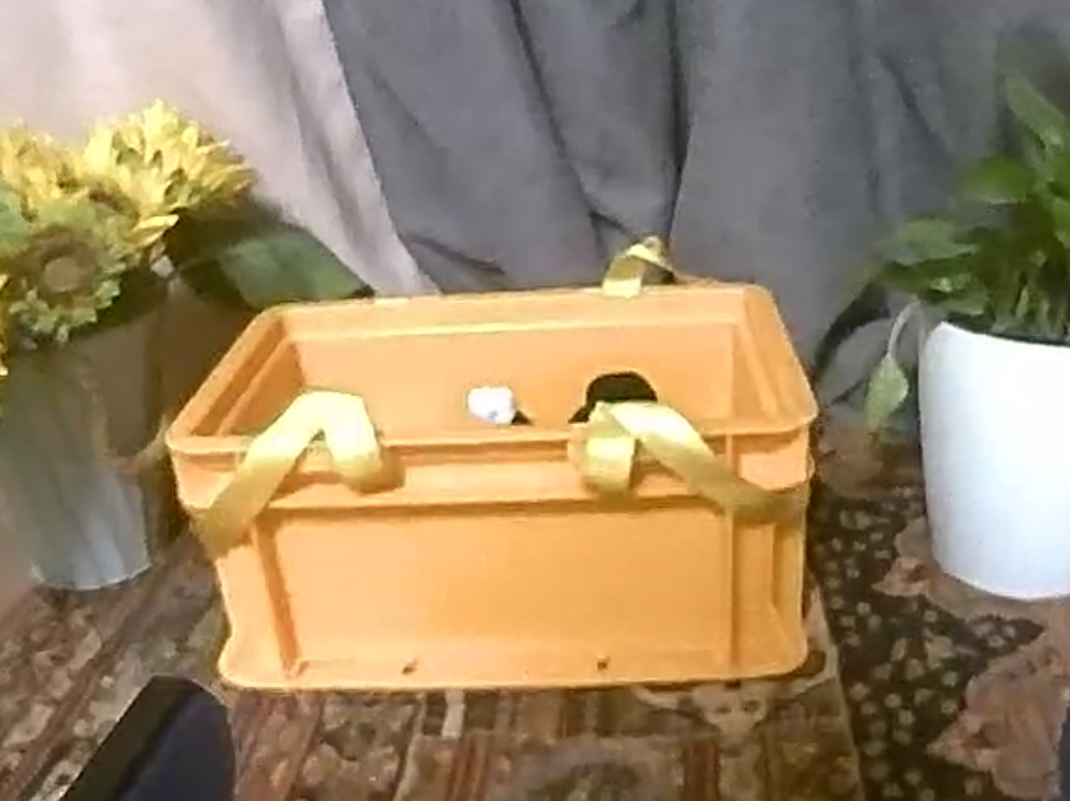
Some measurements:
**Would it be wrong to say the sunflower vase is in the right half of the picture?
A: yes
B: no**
A: yes

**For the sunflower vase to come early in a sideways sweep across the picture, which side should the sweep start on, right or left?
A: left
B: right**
A: left

